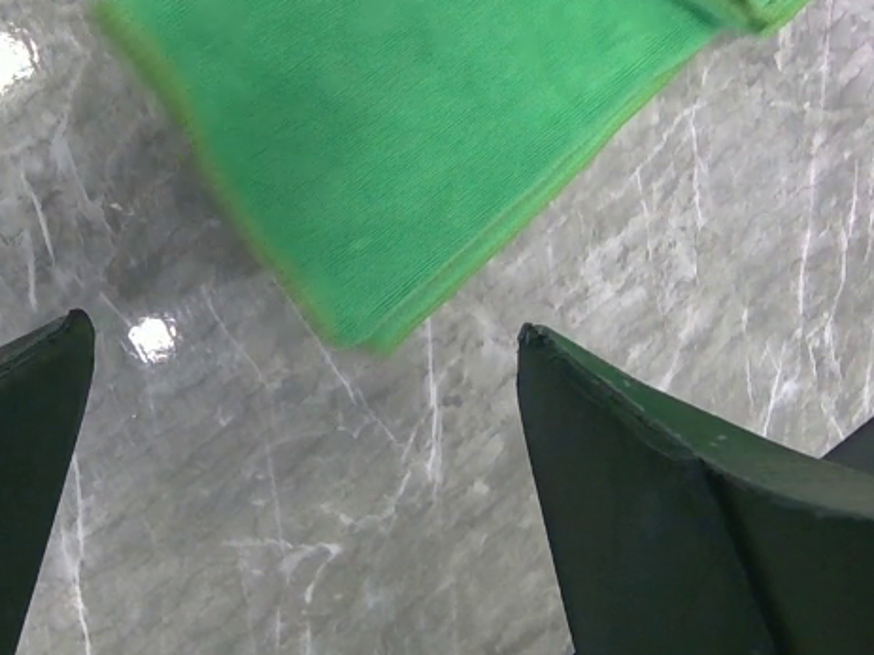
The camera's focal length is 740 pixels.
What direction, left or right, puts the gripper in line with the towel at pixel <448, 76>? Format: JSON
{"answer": "right"}
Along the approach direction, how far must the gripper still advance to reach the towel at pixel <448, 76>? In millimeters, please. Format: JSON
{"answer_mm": 127}
